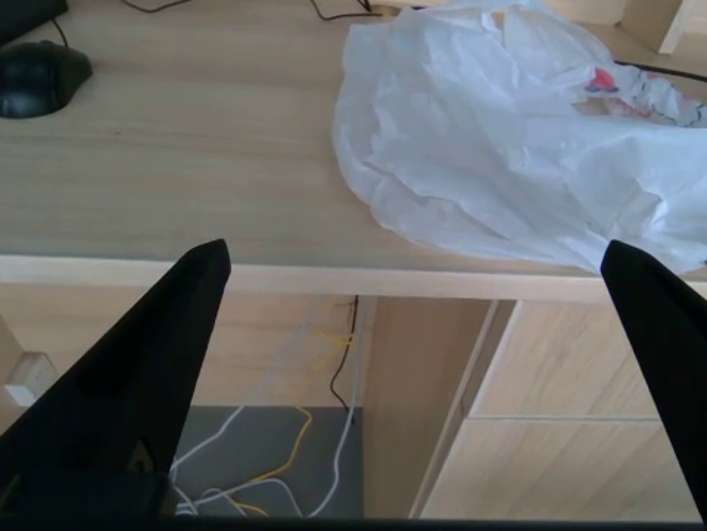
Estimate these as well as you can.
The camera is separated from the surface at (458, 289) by eleven inches.
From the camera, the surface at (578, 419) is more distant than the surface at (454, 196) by four inches.
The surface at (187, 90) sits sixteen inches from the camera.
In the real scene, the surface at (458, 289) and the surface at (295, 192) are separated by five inches, point to point.
